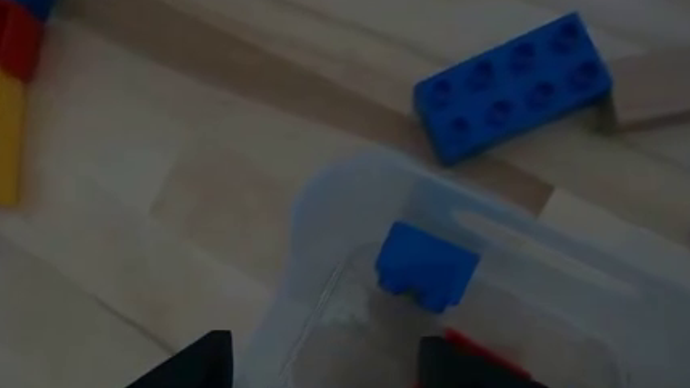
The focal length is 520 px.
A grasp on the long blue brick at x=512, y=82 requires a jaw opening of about 1.3in.
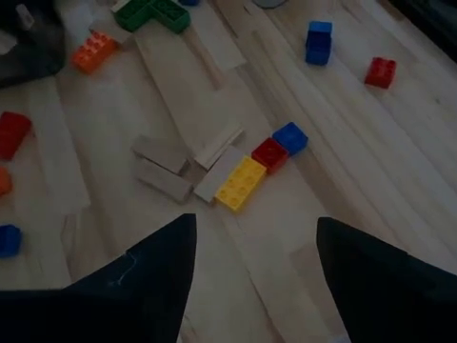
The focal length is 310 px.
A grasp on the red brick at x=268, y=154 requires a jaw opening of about 1.4in.
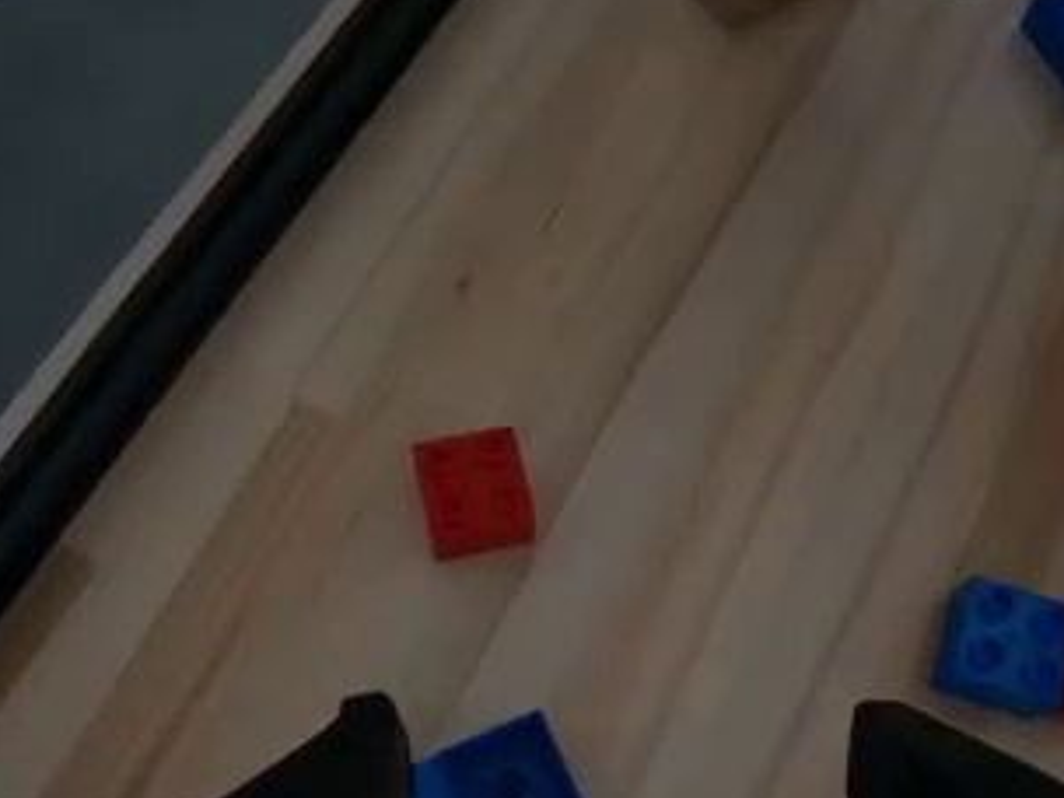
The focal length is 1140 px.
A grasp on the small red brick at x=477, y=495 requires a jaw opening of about 1.2in.
